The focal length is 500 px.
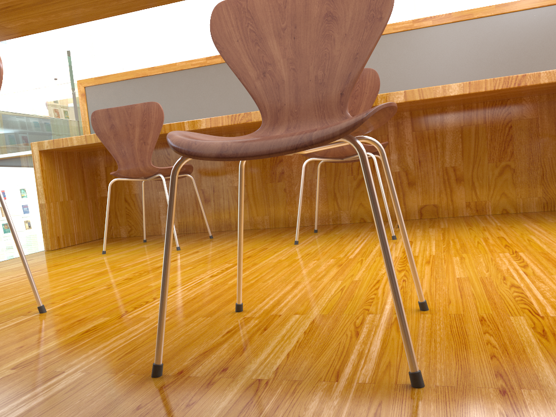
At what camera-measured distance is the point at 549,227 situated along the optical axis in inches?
76.0

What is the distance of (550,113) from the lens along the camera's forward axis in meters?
2.38

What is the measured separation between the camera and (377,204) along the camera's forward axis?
2.28ft

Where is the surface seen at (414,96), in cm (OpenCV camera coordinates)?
(58, -48, 213)

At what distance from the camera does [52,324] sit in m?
1.18

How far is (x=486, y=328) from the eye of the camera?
34.7 inches

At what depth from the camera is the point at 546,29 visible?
239 centimetres

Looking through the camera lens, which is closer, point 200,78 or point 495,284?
point 495,284

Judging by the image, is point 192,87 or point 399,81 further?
point 192,87

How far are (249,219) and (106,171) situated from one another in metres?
1.00

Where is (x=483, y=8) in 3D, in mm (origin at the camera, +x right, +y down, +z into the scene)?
(1005, -981, 2457)

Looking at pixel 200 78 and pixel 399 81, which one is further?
pixel 200 78

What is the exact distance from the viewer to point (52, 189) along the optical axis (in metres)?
2.82

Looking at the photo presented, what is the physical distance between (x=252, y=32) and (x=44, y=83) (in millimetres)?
11325

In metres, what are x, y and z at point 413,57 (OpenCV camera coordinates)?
(0.70, -0.78, 2.58)

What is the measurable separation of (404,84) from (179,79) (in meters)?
1.31

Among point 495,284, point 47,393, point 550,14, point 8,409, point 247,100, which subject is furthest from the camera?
point 247,100

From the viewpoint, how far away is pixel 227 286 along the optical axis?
142 centimetres

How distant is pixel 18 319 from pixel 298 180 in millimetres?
1753

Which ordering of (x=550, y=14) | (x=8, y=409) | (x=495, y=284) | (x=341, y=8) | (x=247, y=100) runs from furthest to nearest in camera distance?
(x=247, y=100) > (x=550, y=14) > (x=495, y=284) > (x=341, y=8) > (x=8, y=409)

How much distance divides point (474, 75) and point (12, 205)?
2.46m

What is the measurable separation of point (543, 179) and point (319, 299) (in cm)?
174

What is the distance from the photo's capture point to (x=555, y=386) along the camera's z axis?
0.64 m
